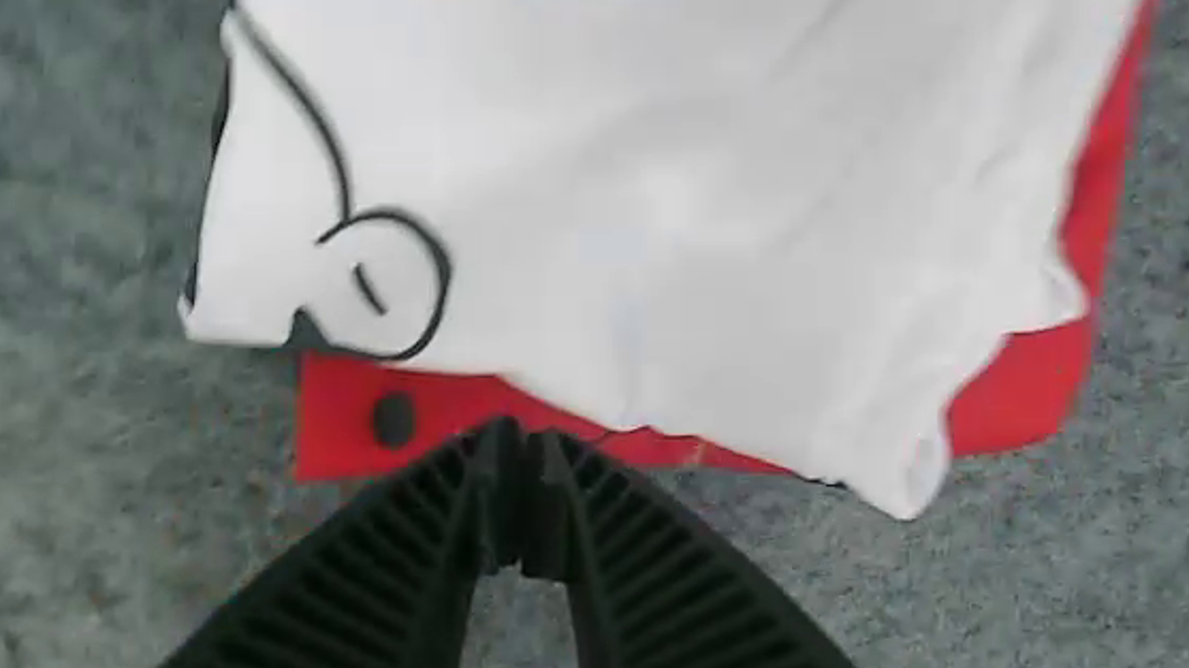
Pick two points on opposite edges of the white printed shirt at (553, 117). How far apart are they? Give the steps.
Physical size ≈ 17.0 cm
Edges: (224, 95), (1123, 156)
Size in pixels = √((1123 − 224)² + (156 − 95)²) = 901 px
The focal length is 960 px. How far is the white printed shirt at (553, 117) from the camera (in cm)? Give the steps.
Depth = focal length × physical size / size in pixels = 960 × 17.0 / 901 = 18.1 cm
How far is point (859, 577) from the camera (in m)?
0.25
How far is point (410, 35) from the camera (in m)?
0.16
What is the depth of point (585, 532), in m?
0.11
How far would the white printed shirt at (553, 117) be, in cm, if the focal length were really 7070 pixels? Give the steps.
Depth = focal length × physical size / size in pixels = 7070 × 17.0 / 901 = 133.4 cm
